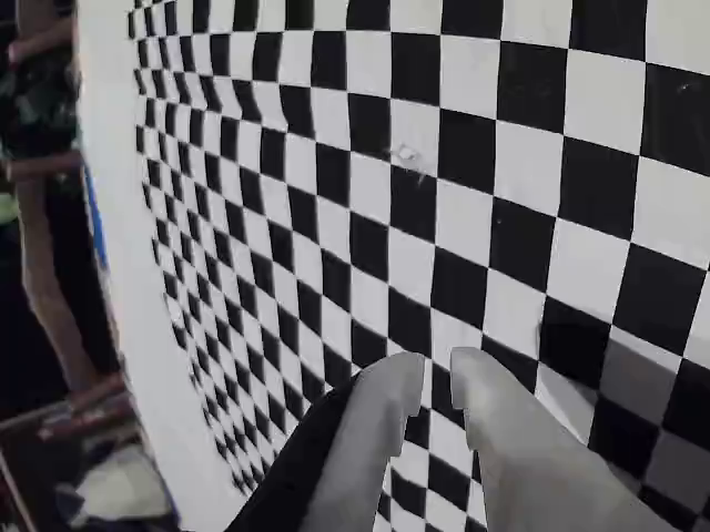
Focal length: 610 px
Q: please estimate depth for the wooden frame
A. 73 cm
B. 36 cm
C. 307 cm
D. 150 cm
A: A.
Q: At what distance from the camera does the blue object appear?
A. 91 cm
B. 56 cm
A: B.
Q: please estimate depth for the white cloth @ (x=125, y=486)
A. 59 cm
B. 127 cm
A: B.
